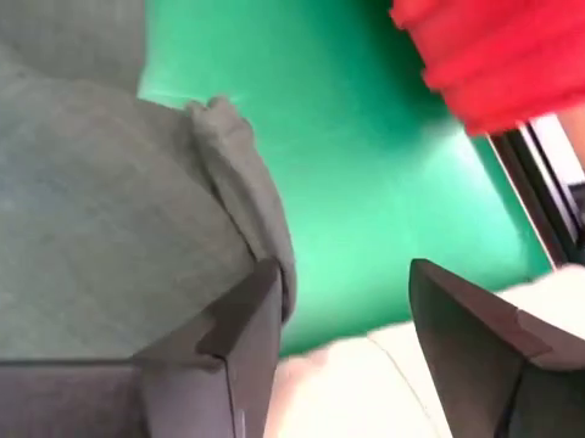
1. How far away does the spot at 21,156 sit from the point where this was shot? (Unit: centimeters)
Maybe 12.4 centimeters.
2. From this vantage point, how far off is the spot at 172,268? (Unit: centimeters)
14.0 centimeters, roughly.
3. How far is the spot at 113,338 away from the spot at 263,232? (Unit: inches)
I'd say 2.4 inches.
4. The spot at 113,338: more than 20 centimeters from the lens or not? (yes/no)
No.
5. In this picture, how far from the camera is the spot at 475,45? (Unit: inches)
I'd estimate 6.2 inches.
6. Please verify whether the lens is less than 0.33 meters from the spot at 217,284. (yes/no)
Yes.
